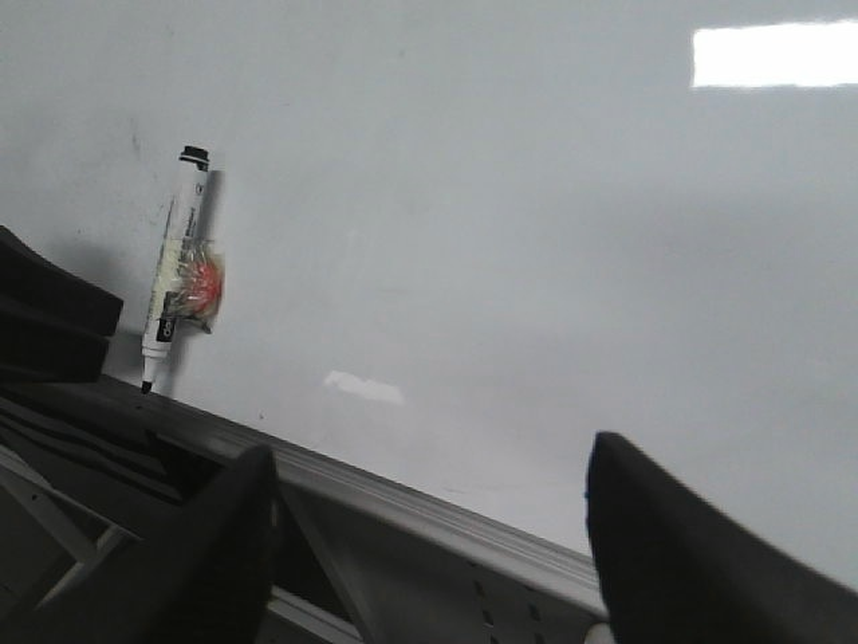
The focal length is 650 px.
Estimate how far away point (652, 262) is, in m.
0.267
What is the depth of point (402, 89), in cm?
33.0
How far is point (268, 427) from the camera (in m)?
0.352
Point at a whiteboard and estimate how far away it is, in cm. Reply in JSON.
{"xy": [507, 244], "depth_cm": 29.7}
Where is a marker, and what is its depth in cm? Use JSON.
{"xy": [182, 218], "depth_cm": 37.8}
